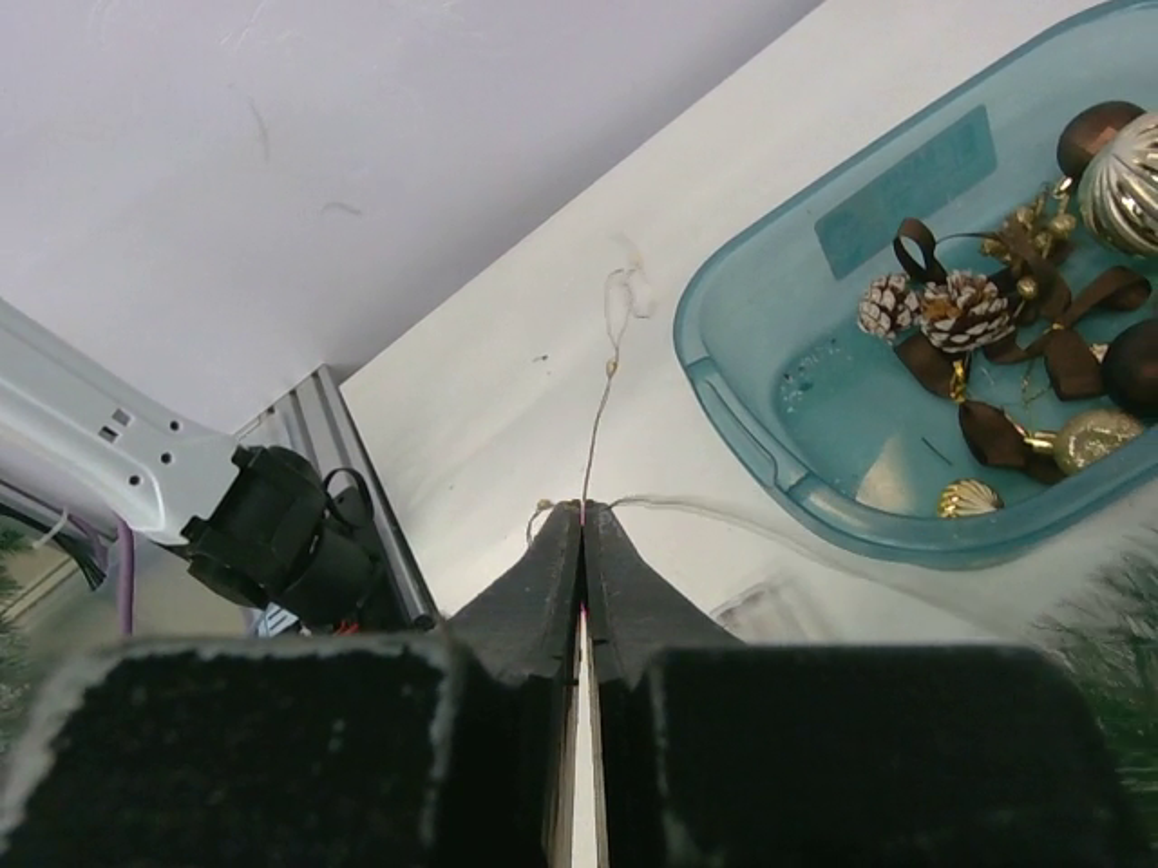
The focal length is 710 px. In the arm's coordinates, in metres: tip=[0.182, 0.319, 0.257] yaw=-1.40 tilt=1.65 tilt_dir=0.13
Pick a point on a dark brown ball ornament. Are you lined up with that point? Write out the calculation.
Dark brown ball ornament: at (1131, 357)
Where the gripper would land if it went straight down: (829, 821)
Error right in the image: about 0.189 m
Error up in the image: about 0.163 m
Image right, in the arm's axes = (cos(yaw), sin(yaw)) = (cos(-1.40), sin(-1.40)) = (0.170, -0.985)
Image up, in the arm's axes = (-sin(yaw), cos(yaw)) = (0.985, 0.170)
Move = error right * image right + error up * image up = 0.189 * (0.170, -0.985) + 0.163 * (0.985, 0.170) = (0.193, -0.158) m
Target = tip + move = (0.182, 0.319) + (0.193, -0.158) = (0.375, 0.161) m
Distance to move = sqrt(0.193^2 + (-0.158)^2) = 0.249 m
Lined up (within 0.02 m)? 0.249 >= 0.02, so no
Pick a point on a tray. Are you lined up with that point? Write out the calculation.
Tray: at (809, 398)
Where the gripper would land if it went straight down: (829, 821)
Error right in the image: about 0.045 m (as if seen from straight overhead; perspective puts the point's pixel left of the landing spot)
Error up in the image: about 0.234 m
Image right, in the arm's axes = (cos(yaw), sin(yaw)) = (cos(-1.40), sin(-1.40)) = (0.170, -0.985)
Image up, in the arm's axes = (-sin(yaw), cos(yaw)) = (0.985, 0.170)
Move = error right * image right + error up * image up = 0.045 * (0.170, -0.985) + 0.234 * (0.985, 0.170) = (0.238, -0.005) m
Target = tip + move = (0.182, 0.319) + (0.238, -0.005) = (0.420, 0.314) m
Distance to move = sqrt(0.238^2 + (-0.005)^2) = 0.238 m
Lined up (within 0.02 m)? 0.238 >= 0.02, so no
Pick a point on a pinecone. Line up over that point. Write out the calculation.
Pinecone: at (891, 306)
Where the gripper would land if it went straight down: (829, 821)
Error right in the image: about 0.105 m
Error up in the image: about 0.252 m
Image right, in the arm's axes = (cos(yaw), sin(yaw)) = (cos(-1.40), sin(-1.40)) = (0.170, -0.985)
Image up, in the arm's axes = (-sin(yaw), cos(yaw)) = (0.985, 0.170)
Move = error right * image right + error up * image up = 0.105 * (0.170, -0.985) + 0.252 * (0.985, 0.170) = (0.266, -0.061) m
Target = tip + move = (0.182, 0.319) + (0.266, -0.061) = (0.448, 0.258) m
Distance to move = sqrt(0.266^2 + (-0.061)^2) = 0.273 m
Lined up before the move (within 0.02 m)? 0.273 >= 0.02, so no
